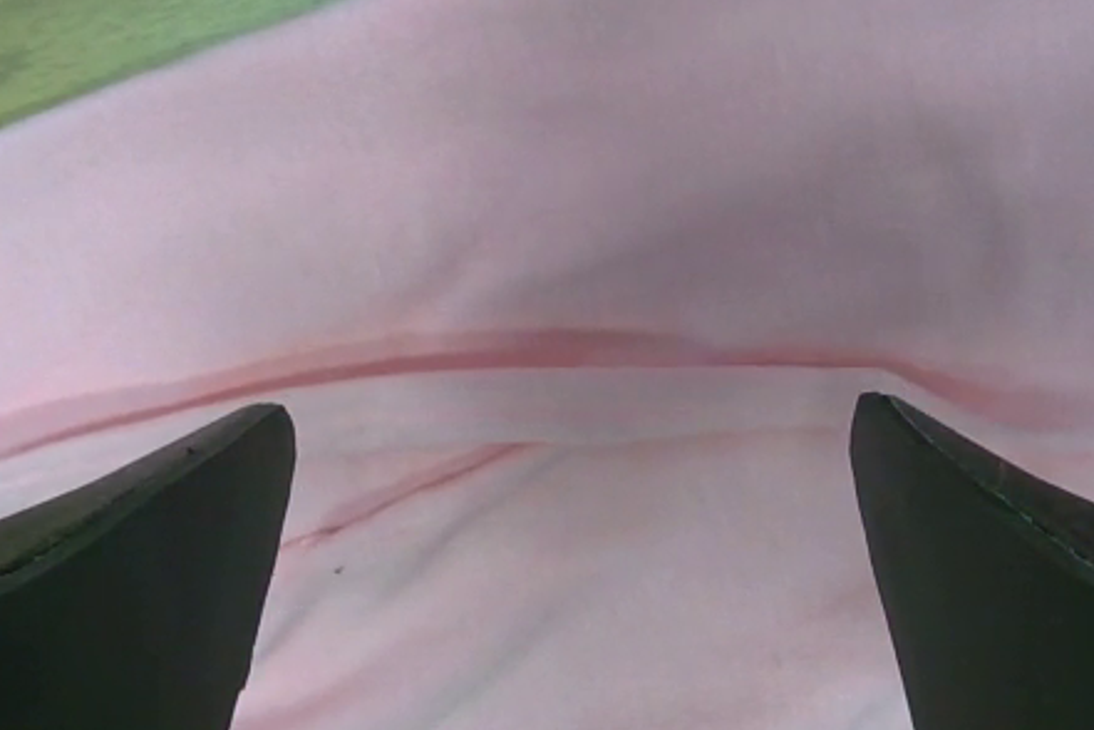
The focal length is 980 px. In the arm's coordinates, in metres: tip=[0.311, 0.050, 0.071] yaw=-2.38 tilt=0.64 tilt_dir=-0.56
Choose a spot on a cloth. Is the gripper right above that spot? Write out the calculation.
Cloth: at (921, 112)
Going straight down, the gripper lands at: (619, 331)
Offset right in the image ≈ 0.055 m
Offset up in the image ≈ 0.043 m
Image right, in the arm's axes = (cos(yaw), sin(yaw)) = (cos(-2.38), sin(-2.38)) = (-0.724, -0.690)
Image up, in the arm's axes = (-sin(yaw), cos(yaw)) = (0.690, -0.724)
Move = offset right × image right + offset up × image up = 0.055 × (-0.724, -0.690) + 0.043 × (0.690, -0.724) = (-0.010, -0.069) m
Target = tip + move = (0.311, 0.050) + (-0.010, -0.069) = (0.301, -0.019) m
Distance to move = √((-0.010)² + (-0.069)²) = 0.070 m
Lined up (within 0.02 m)? 0.070 ≥ 0.02, so no
